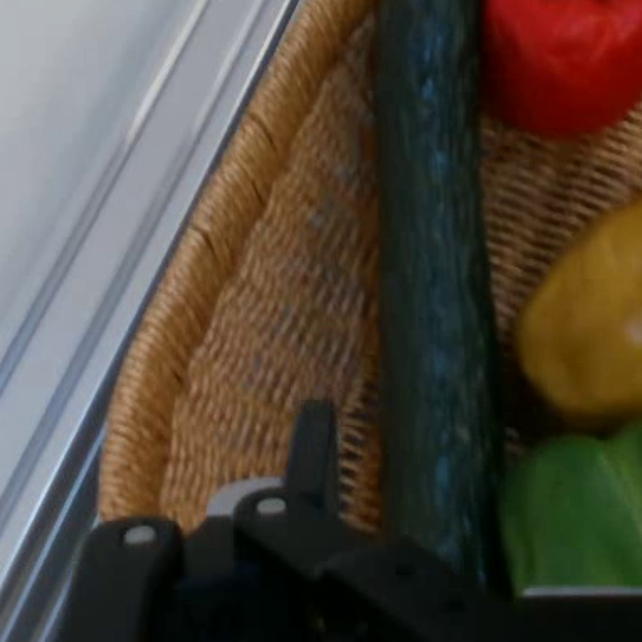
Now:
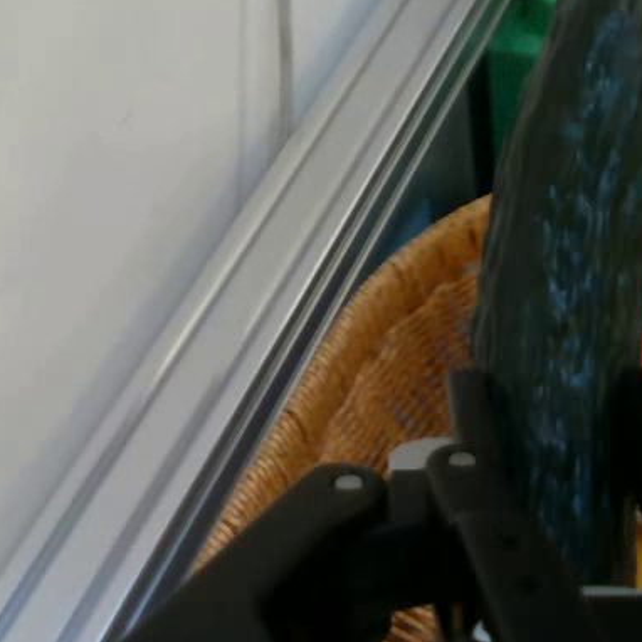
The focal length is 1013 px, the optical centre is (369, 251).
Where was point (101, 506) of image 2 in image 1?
[86, 271]
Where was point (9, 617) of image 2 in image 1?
[6, 383]
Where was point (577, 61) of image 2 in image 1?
moved
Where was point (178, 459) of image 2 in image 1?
[159, 219]
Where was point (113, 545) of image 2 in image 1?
[102, 306]
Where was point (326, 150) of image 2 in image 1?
out of view
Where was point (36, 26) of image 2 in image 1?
out of view
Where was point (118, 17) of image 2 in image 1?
out of view
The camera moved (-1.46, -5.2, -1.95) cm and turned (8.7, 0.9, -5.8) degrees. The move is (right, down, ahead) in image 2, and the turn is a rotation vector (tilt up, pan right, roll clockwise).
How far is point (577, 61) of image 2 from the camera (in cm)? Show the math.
Same point in image 1: it moved, so can't triangulate
Depth ≈ 17.1 cm
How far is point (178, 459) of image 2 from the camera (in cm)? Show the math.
Same point in image 1: (159, 219)
Lens distortion: small
With the camera's turn undone = (159, 219) rotated by (-8.7, -0.9, 5.8) degrees = (138, 351)
Parallax in y = 351 − 459 = -108 px
Pixels from centre = 351 − 251 = 100 px
Depth = (focal length × move down − pixels from centre × move ahead) / parallax = (1013 × (-5.2) − 100 × (-1.95)) / (-108) = (-5267.6 − (-195)) / (-108) = -5072.6 / (-108) = 47.0 cm
